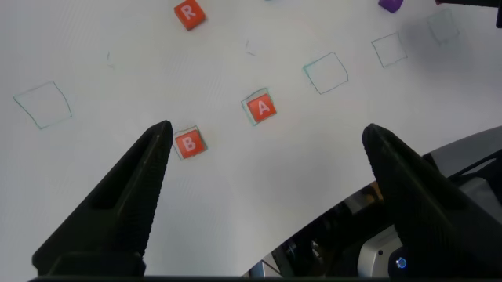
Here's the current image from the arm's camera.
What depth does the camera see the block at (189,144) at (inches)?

13 inches.

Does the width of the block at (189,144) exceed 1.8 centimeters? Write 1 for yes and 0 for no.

1

